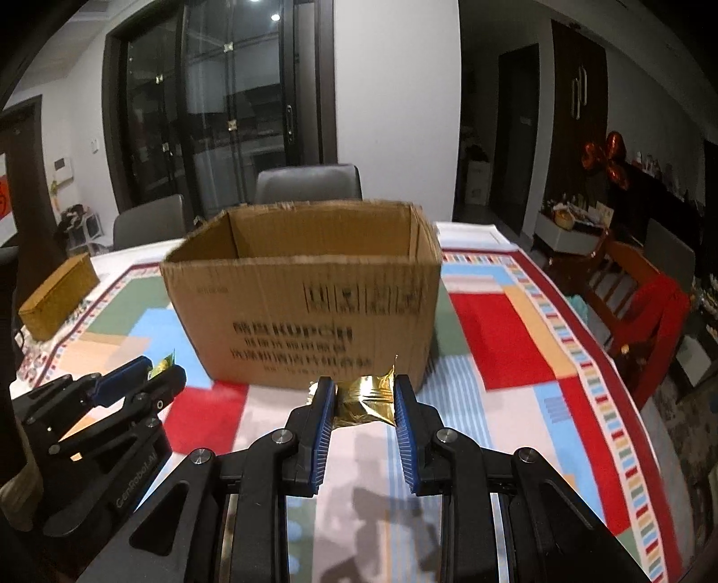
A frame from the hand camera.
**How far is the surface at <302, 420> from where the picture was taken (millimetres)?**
89 millimetres

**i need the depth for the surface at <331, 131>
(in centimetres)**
111 centimetres

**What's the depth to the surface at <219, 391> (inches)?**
11 inches

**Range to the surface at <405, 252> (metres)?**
0.32 metres

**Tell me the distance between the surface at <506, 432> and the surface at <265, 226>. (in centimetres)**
35 centimetres

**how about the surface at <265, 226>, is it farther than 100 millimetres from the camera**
yes

